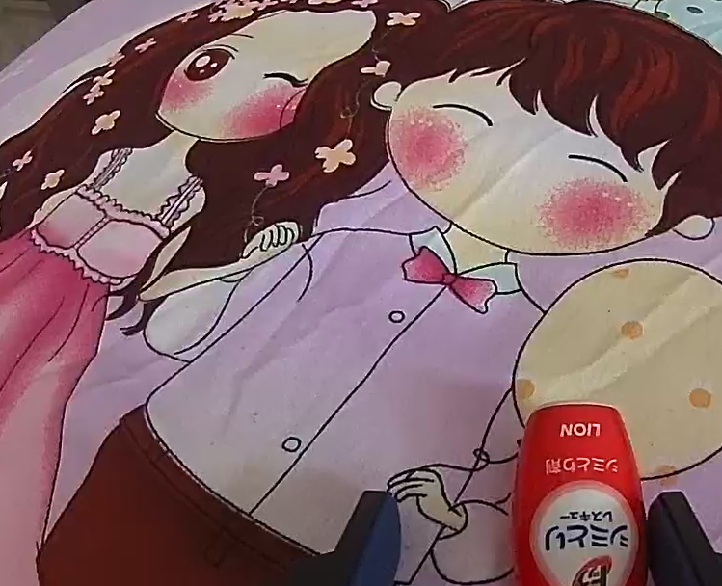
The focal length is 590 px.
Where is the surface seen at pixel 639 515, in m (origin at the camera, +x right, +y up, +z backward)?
(0.054, -0.044, -0.101)

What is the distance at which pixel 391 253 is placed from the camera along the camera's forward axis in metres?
0.167

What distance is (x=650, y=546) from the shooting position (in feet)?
0.319

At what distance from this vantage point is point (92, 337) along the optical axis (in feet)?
0.546

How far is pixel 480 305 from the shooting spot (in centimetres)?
15.3

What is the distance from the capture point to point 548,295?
15.0 cm

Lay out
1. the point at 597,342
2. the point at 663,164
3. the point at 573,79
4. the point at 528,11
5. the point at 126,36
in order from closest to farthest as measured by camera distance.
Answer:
the point at 597,342
the point at 663,164
the point at 573,79
the point at 528,11
the point at 126,36

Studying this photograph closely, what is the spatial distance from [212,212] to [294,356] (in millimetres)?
62

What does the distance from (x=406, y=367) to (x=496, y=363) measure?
0.074 ft

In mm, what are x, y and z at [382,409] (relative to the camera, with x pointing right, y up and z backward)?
(5, -28, -140)

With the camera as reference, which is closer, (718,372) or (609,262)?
(718,372)

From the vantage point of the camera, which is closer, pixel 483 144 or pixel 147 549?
pixel 147 549

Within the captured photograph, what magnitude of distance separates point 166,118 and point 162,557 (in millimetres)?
160

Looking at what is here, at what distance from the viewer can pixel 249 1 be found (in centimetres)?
25.5

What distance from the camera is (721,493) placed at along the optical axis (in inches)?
4.37

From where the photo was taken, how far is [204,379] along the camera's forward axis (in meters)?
0.152

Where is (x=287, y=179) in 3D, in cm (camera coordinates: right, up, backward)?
(-2.4, 3.6, -18.8)

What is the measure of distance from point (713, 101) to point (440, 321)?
0.131 meters

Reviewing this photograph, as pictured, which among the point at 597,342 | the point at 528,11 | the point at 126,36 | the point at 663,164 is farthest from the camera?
the point at 126,36

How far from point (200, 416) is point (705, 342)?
0.430 feet

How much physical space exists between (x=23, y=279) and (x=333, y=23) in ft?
0.502

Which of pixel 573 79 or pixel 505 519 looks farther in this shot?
pixel 573 79

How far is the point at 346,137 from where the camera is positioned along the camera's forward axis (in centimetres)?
19.2
